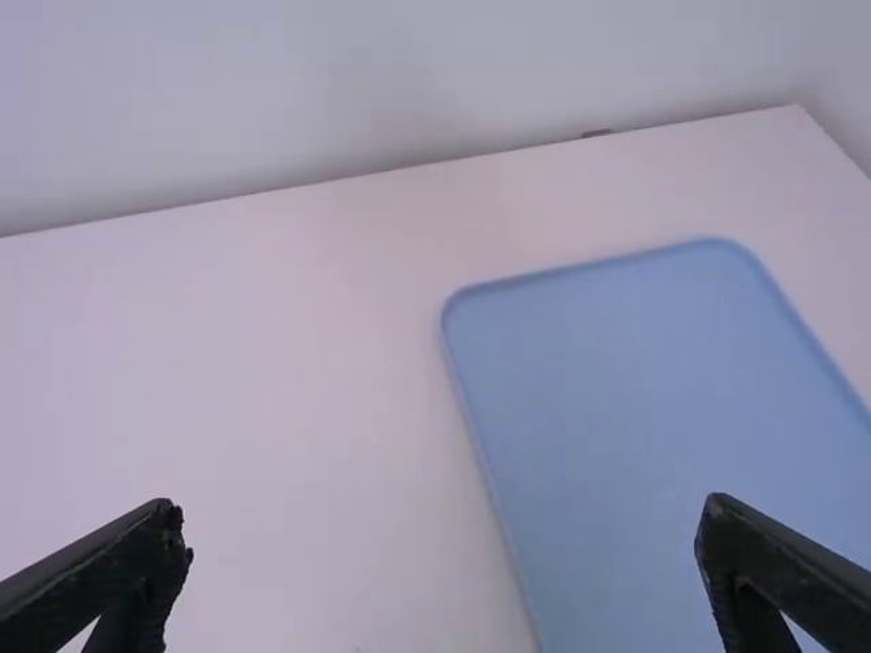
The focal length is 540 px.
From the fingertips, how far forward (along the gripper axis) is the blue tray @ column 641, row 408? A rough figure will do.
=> 24cm along the approach axis.
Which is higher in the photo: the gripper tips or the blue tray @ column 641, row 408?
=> In the photo, the blue tray @ column 641, row 408 appears higher than the gripper tips.
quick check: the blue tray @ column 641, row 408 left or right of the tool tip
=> Right, no doubt.
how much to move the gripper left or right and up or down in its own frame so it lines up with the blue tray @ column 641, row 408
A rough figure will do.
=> Move 14cm to the right and 13cm down.
